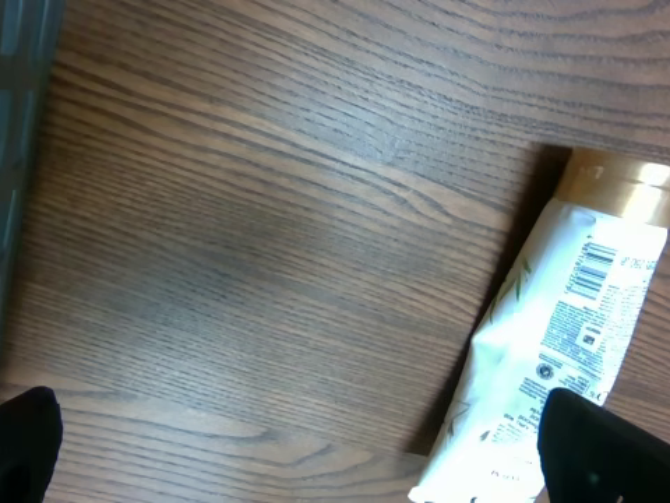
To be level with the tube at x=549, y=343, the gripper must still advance 12.4 cm.
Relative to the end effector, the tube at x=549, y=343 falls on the right.
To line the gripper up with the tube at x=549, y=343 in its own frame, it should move 13.7 cm to the right and 7.6 cm down.
